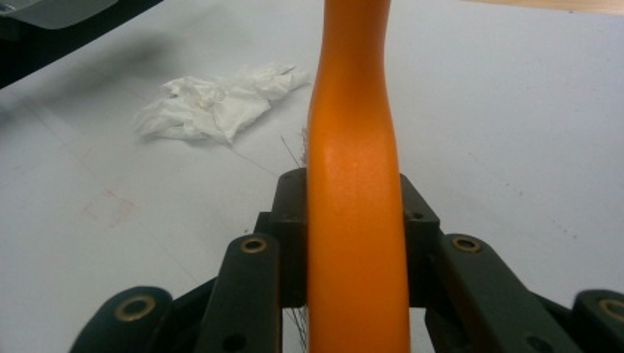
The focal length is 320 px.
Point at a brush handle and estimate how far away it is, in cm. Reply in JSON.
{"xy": [355, 175], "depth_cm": 7.8}
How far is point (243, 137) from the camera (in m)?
0.28
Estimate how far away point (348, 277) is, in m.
0.07
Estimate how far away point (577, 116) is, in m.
0.22
